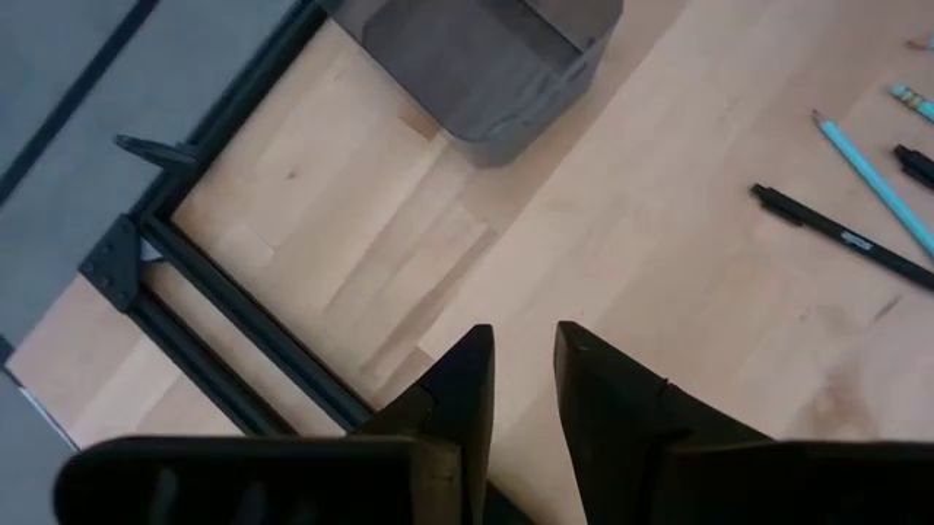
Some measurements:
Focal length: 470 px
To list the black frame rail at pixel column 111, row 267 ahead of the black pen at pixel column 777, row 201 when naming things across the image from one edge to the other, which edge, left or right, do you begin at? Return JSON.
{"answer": "left"}
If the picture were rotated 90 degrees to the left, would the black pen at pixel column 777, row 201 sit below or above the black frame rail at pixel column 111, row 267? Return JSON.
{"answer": "above"}
